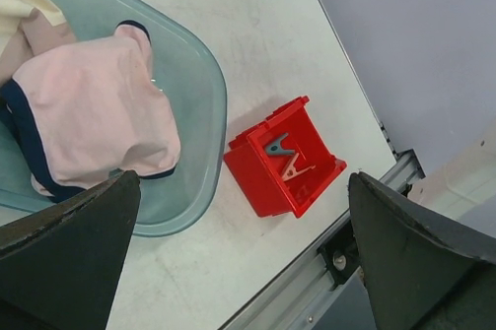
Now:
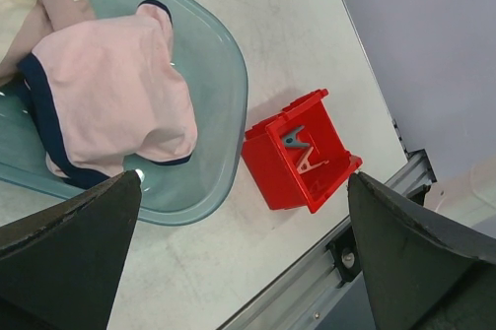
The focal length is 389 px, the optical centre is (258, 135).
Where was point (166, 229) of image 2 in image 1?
[153, 240]
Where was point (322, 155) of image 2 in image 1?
[308, 160]
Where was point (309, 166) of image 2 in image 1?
[295, 172]
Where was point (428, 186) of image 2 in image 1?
[410, 185]
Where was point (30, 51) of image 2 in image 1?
[10, 77]
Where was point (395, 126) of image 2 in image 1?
[382, 128]
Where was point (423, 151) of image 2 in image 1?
[412, 151]
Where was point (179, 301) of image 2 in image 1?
[171, 312]
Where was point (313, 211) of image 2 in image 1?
[298, 216]
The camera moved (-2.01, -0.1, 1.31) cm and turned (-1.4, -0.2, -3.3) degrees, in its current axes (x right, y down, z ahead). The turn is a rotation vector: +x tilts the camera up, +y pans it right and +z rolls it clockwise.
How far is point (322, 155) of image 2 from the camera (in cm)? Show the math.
In image 1: (308, 160)
Lens distortion: small
Without the rotation = (308, 160) rotated by (1.4, 0.2, 3.3) degrees = (308, 153)
Shift in x = 308 - 322 = -14 px
Pixels from centre = 308 - 258 = 50 px
Depth = (focal length * move right - pixels from centre * move ahead) / shift = (389 * (-2.01) - 50 * 1.31) / (-14) = (-781.89 - 65.5) / (-14) = -847.39 / (-14) = 60.5 cm
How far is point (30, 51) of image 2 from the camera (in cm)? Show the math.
In image 1: (10, 77)
Lens distortion: small
Without the rotation = (10, 77) rotated by (1.4, 0.2, 3.3) degrees = (15, 53)
Shift in x = 15 - 30 = -15 px
Pixels from centre = 15 - 258 = -243 px
Depth = (focal length * move right - pixels from centre * move ahead) / shift = (389 * (-2.01) - (-243) * 1.31) / (-15) = (-781.89 - (-318.33)) / (-15) = -463.56 / (-15) = 30.9 cm
